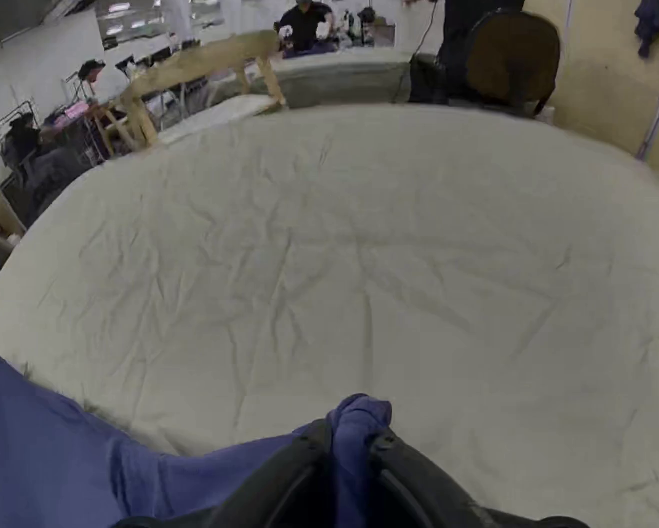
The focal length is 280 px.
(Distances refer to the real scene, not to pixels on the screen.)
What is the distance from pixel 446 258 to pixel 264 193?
9.84 inches

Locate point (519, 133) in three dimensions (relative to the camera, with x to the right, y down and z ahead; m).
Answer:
(0.397, -0.299, 0.487)

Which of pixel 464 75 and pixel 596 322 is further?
pixel 464 75

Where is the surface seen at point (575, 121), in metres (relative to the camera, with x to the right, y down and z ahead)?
(1.441, -0.939, 1.154)

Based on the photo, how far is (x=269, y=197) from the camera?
1.205 ft

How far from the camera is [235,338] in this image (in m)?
0.226

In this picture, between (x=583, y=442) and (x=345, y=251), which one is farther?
(x=345, y=251)

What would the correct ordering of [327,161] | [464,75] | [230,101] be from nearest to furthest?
[327,161] → [464,75] → [230,101]

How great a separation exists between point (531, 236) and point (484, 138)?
295 millimetres

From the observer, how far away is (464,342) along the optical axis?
0.638 ft

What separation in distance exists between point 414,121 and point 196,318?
0.530m

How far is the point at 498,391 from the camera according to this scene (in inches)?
6.42

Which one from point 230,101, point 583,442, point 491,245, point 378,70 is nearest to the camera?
point 583,442

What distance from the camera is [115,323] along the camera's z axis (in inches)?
10.15

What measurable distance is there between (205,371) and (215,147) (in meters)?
0.512

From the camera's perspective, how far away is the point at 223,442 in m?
0.167

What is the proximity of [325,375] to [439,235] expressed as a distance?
18.0 cm

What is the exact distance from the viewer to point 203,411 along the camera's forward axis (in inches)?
7.24

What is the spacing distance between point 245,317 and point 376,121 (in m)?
0.481

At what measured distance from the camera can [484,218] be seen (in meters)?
0.291

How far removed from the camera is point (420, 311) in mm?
219

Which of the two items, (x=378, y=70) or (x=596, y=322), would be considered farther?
(x=378, y=70)

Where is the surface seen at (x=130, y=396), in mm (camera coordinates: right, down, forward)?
(-182, 110, 197)
